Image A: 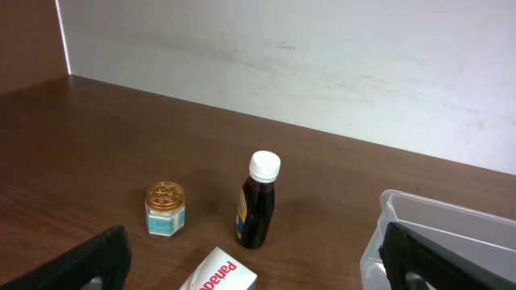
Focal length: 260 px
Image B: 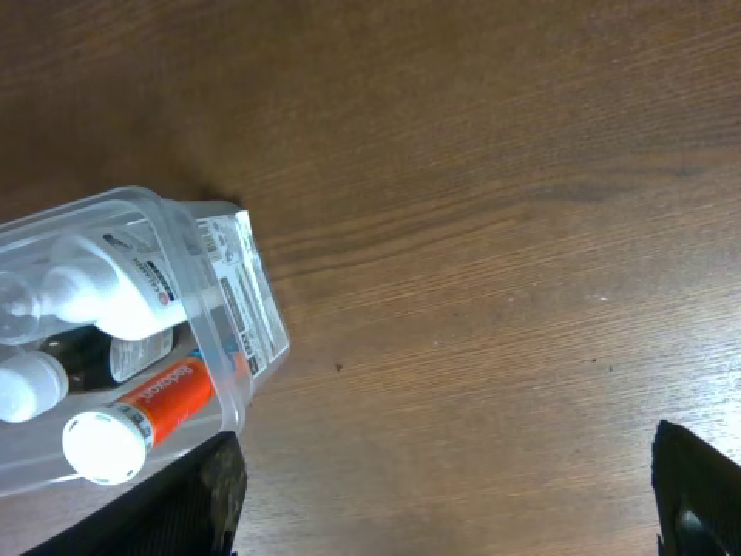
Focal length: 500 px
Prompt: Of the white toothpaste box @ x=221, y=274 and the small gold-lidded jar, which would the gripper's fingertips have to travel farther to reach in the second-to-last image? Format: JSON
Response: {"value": "small gold-lidded jar"}

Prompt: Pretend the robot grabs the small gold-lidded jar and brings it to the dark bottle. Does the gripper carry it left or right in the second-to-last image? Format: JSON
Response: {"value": "right"}

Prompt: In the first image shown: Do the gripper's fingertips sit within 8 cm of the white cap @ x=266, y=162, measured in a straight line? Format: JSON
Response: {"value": false}

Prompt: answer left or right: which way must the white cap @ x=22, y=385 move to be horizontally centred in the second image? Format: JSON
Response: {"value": "right"}

